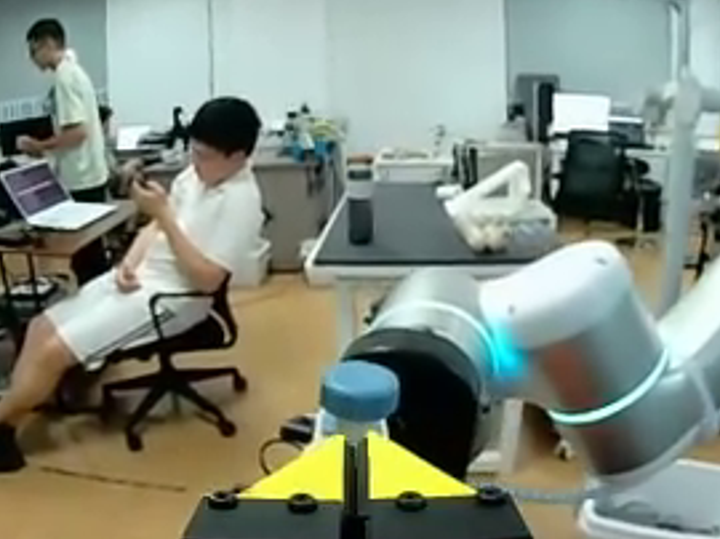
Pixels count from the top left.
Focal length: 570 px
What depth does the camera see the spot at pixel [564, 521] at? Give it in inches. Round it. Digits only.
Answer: 59
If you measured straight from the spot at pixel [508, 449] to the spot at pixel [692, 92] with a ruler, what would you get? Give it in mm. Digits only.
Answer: 1335
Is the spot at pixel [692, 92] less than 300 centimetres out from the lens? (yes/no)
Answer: Yes.
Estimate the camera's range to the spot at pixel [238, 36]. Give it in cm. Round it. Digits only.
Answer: 444
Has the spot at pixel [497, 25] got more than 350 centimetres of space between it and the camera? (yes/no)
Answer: Yes.
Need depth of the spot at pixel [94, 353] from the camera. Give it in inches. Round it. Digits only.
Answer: 67
